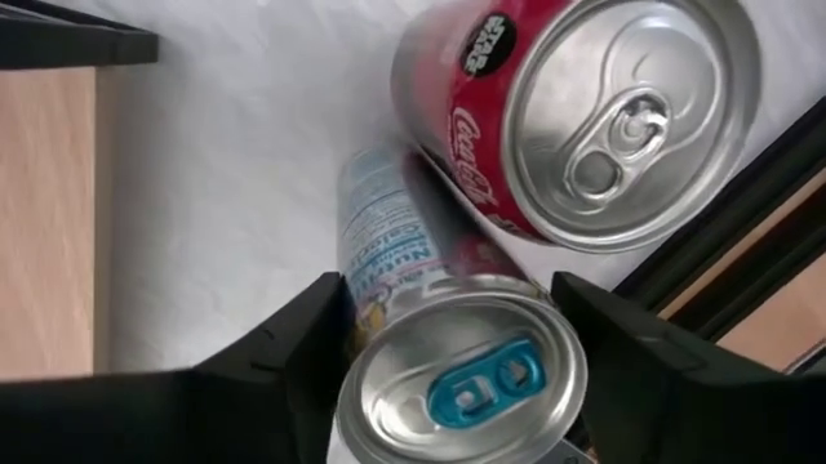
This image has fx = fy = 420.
Input: The red cola can near 581,116 — left of the gripper or not?
Output: No
Input: From the gripper's perspective, how far above or below its aim is the red cola can near 581,116 in centimetres?
Output: Viewed through the wrist-mounted camera, the red cola can near 581,116 is displaced vertically from the gripper's boresight by 4.9 centimetres up.
